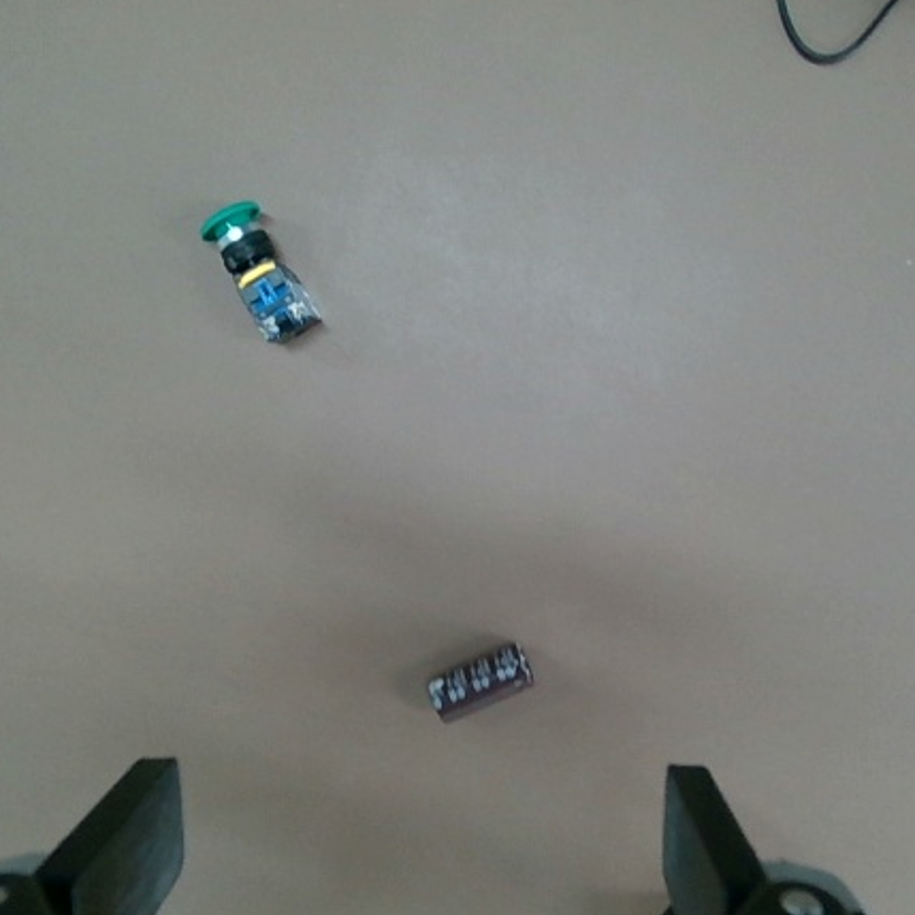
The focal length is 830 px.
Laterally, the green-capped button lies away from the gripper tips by 116 mm to the left.
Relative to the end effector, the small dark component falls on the right.
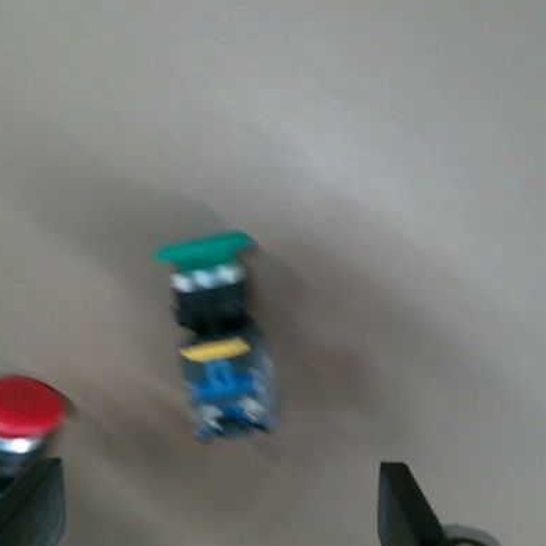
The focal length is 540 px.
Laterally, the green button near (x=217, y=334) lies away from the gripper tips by 6 mm to the left.
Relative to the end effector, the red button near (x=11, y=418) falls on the left.
